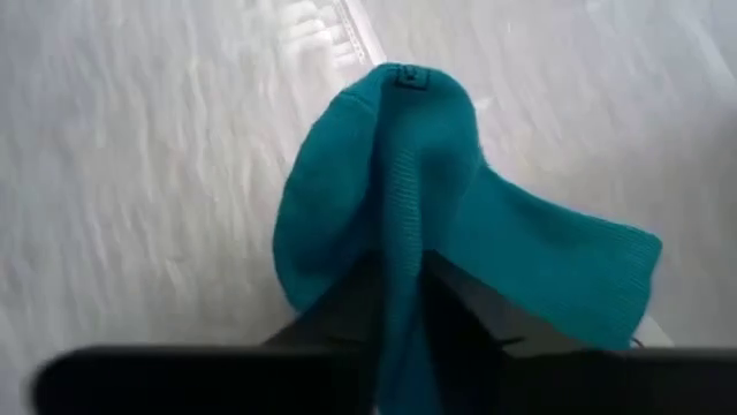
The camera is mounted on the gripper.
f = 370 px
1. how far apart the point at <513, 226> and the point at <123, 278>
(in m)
0.109
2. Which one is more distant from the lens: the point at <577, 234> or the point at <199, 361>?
point at <577, 234>
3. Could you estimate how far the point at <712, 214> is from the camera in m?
0.108
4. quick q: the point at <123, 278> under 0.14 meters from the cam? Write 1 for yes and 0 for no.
1
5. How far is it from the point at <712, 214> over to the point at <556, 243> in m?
0.045
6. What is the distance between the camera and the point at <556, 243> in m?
0.112
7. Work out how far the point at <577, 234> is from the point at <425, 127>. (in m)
0.057
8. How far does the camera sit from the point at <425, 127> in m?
0.102
